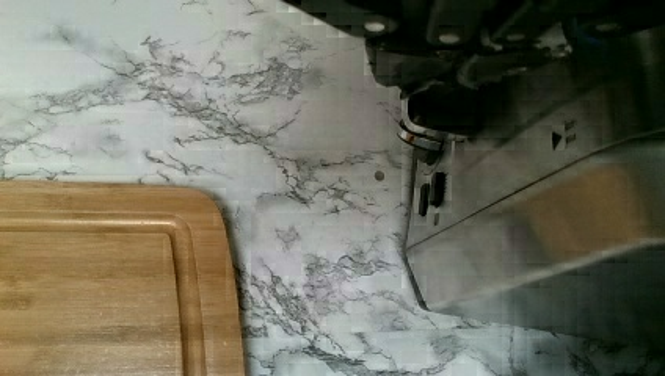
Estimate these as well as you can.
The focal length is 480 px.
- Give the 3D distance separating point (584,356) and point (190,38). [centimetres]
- 28.8cm.
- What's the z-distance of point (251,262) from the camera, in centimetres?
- 25.1cm.
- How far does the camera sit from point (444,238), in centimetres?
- 20.2cm.
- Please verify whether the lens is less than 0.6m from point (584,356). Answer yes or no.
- Yes.
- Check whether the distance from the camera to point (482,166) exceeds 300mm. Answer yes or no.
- No.
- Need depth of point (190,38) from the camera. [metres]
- 0.283m.
